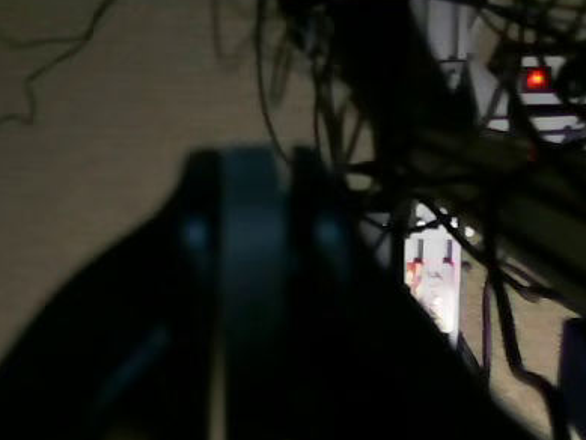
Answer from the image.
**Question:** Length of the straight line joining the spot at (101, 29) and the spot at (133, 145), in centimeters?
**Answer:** approx. 12.8 centimeters

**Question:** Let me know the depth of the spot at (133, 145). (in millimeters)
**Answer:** approx. 906 millimeters

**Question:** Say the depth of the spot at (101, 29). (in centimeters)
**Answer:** approx. 89.2 centimeters

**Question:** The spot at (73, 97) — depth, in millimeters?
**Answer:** approx. 901 millimeters

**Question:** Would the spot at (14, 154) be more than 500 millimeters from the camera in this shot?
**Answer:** yes

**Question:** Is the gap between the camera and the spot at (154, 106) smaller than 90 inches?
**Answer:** yes

